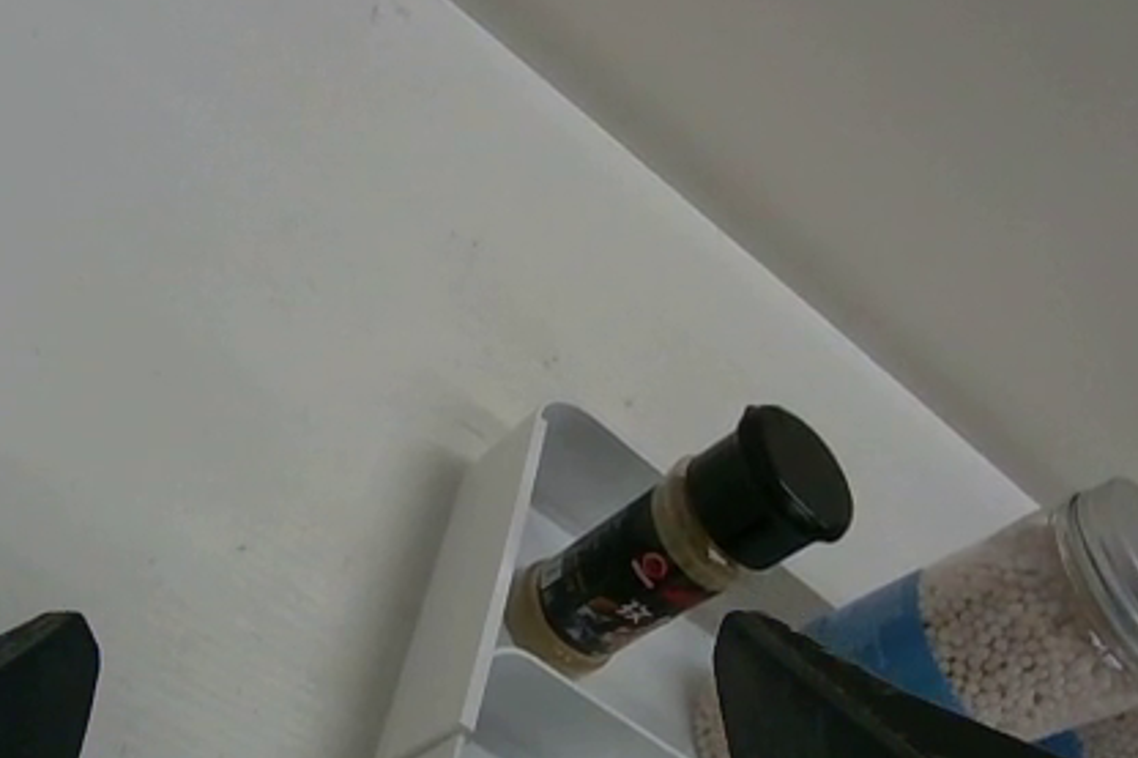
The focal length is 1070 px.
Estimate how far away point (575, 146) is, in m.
0.546
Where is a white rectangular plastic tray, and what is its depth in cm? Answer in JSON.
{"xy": [504, 756], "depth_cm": 30.6}
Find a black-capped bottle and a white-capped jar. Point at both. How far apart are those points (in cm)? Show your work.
Black-capped bottle: pixel (761, 496), depth ~ 27.0 cm
White-capped jar: pixel (1084, 614), depth ~ 27.3 cm
Difference in the image plane ~ 9.0 cm
Depth difference = 27.3 - 27.0 = 0.3 cm
Distance = sqrt(difference in the image plane**2 + depth difference**2) = sqrt(9.0**2 + 0.3**2) = 9.0 cm
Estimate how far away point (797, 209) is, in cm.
61.2
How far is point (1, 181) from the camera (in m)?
0.307
